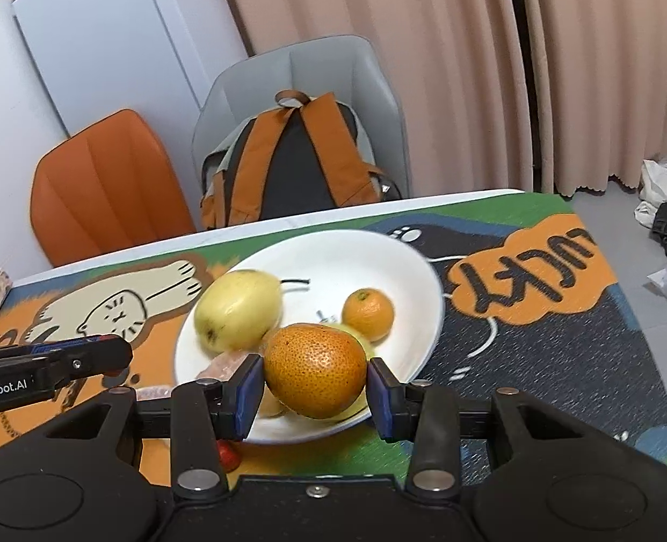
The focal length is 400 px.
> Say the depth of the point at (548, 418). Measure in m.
0.075 m
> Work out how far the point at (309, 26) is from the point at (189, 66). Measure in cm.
55.1 cm
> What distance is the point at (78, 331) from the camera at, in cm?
43.1 cm
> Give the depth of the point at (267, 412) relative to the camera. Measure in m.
0.257 m
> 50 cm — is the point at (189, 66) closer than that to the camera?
No
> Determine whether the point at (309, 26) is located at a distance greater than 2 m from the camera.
No
